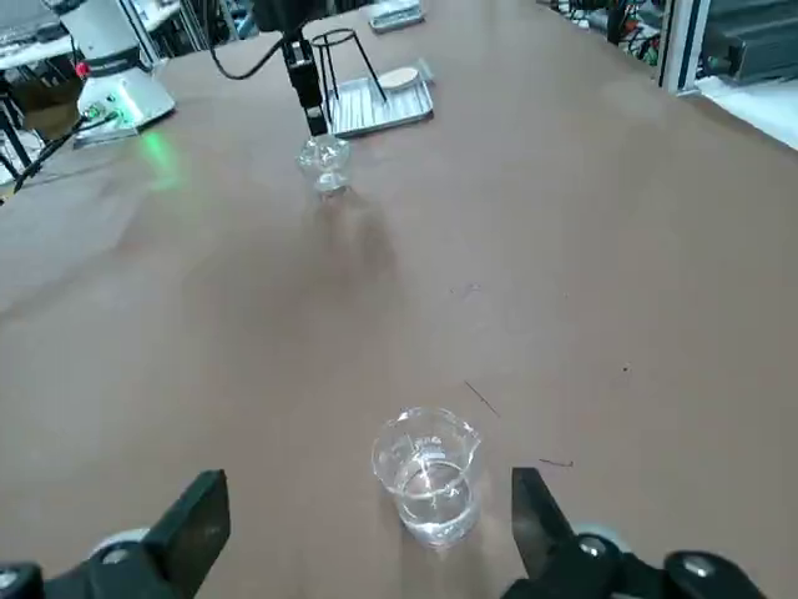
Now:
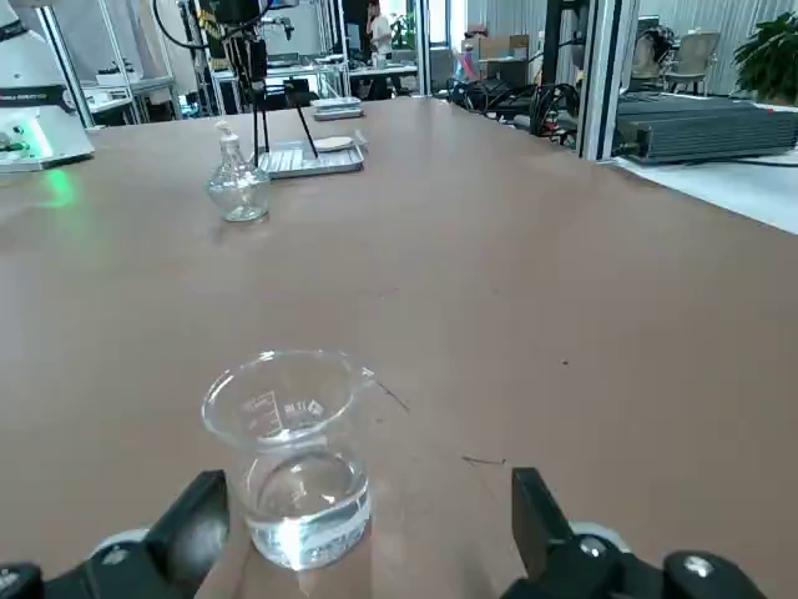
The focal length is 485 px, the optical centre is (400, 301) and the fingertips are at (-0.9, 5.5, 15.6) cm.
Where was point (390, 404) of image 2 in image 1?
[485, 410]
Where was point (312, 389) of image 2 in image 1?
[433, 429]
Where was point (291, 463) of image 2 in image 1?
[423, 470]
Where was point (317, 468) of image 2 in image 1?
[440, 473]
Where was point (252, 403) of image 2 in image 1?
[396, 445]
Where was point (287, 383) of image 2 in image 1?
[416, 426]
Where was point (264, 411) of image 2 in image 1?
[403, 445]
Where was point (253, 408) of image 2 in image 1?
[397, 447]
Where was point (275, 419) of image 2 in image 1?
[410, 448]
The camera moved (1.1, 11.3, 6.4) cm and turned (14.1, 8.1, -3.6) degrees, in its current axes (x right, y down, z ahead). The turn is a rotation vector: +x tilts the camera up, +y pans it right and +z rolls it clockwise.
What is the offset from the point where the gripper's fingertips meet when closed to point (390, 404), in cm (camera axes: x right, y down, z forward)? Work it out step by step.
Same point in image 1: (485, 410)
Lens distortion: small
Without the rotation = (485, 410) rotated by (-14.1, -8.1, 3.6) degrees = (408, 547)
Parallax in y = 547 − 404 = 143 px
Pixels from centre = 547 − 301 = 246 px
Depth = (focal length × move down − pixels from centre × move ahead) ÷ parallax = (485 × 11.3 − 246 × 6.4) ÷ 143 = (5480.5 − 1574.4) ÷ 143 = 3906.1 ÷ 143 = 27.3 cm
Right of the camera = (x − centre x) × depth ÷ focal length = (390 − 400) × 27.3 ÷ 485 = -0.6 cm
Down from the camera = (y − centre y) × depth ÷ focal length = (404 − 301) × 27.3 ÷ 485 = 5.8 cm
Offset = (right, down, depth) − fingertips = (-0.6, 5.8, 27.3) − (-0.9, 5.5, 15.6) = (0.3, 0.3, 11.7) cm
Between the fingers? no
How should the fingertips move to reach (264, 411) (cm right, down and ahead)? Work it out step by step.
Same point in image 1: (403, 445)
Lens distortion: small
Without the rotation = (403, 445) rotated by (-14.1, -8.1, 3.6) degrees = (316, 589)
Parallax in y = 589 − 411 = 178 px
Pixels from centre = 589 − 301 = 288 px
Depth = (focal length × move down − pixels from centre × move ahead) ÷ parallax = (485 × 11.3 − 288 × 6.4) ÷ 178 = (5480.5 − 1843.2) ÷ 178 = 3637.3 ÷ 178 = 20.4 cm
Right of the camera = (x − centre x) × depth ÷ focal length = (264 − 400) × 20.4 ÷ 485 = -5.7 cm
Down from the camera = (y − centre y) × depth ÷ focal length = (411 − 301) × 20.4 ÷ 485 = 4.6 cm
Offset = (right, down, depth) − fingertips = (-5.7, 4.6, 20.4) − (-0.9, 5.5, 15.6) = (-4.8, -0.9, 4.8) cm
Between the fingers? no
